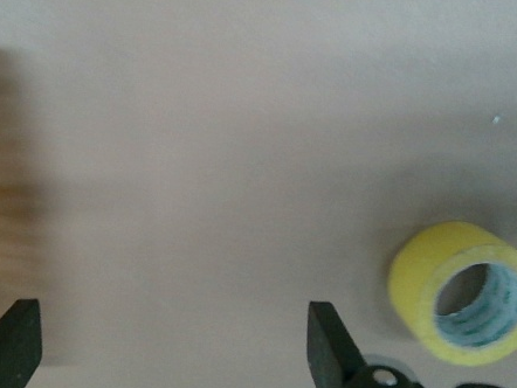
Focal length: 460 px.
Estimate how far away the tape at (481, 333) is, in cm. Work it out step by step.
Actual size ≈ 10.1 cm
Opposite edges: (419, 339), (511, 246)
Size in pixels = √((511 - 419)² + (339 - 246)²) = 131 px
Depth = focal length · actual size / size in pixels = 460 · 10.1 / 131 = 35.5 cm
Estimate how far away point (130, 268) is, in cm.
39.6
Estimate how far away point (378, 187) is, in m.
0.388
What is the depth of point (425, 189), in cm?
39.0
